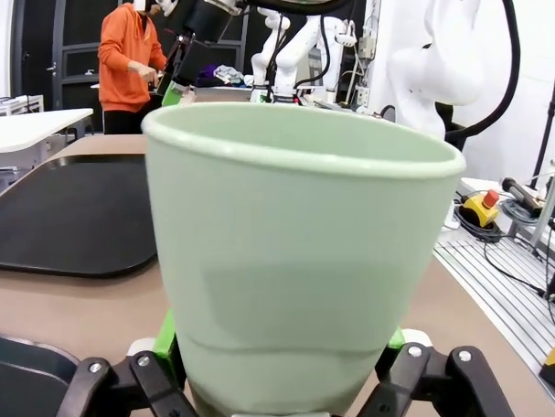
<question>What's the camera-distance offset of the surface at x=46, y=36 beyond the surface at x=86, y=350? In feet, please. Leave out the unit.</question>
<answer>10.2</answer>
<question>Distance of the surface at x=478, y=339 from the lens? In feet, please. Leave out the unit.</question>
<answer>0.7</answer>
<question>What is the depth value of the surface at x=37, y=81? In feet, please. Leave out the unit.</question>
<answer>11.6</answer>
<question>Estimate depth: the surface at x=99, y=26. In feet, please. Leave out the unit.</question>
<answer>11.5</answer>
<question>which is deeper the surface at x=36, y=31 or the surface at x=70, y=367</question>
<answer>surface at x=36, y=31</answer>
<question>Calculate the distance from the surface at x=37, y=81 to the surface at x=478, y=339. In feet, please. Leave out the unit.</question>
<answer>17.1</answer>
